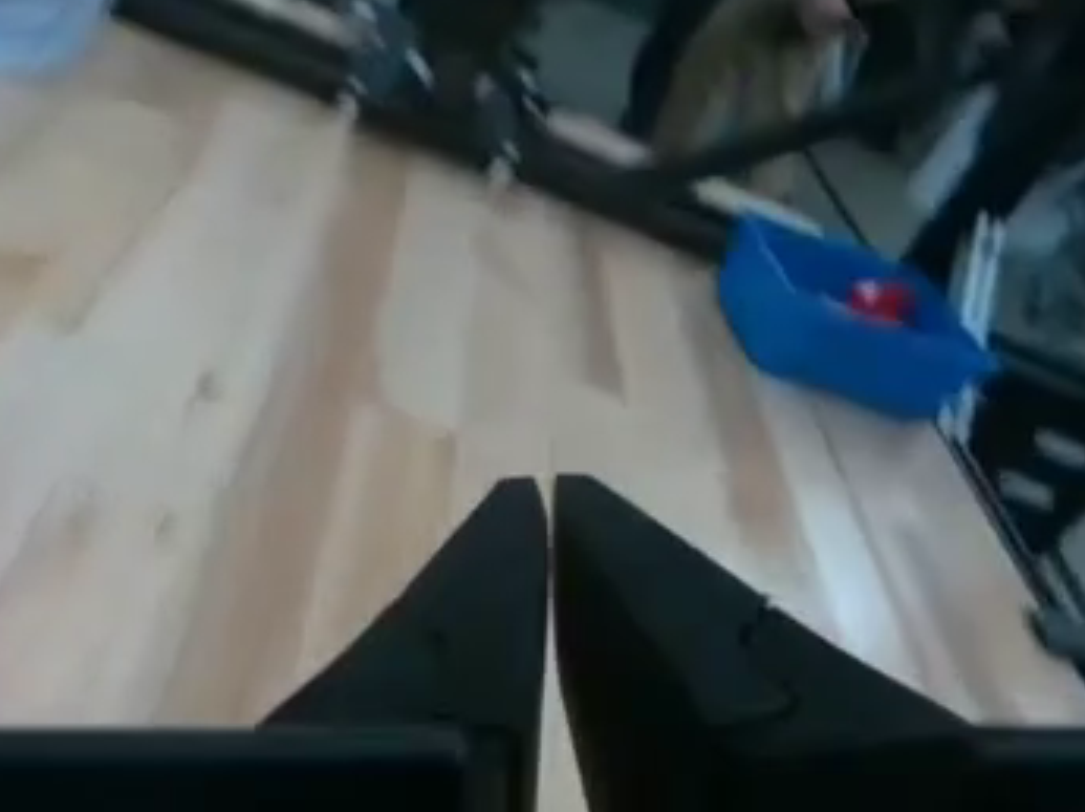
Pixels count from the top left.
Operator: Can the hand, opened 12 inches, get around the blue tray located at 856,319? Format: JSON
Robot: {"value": true}
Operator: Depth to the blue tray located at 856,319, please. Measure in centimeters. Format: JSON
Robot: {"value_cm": 58.2}
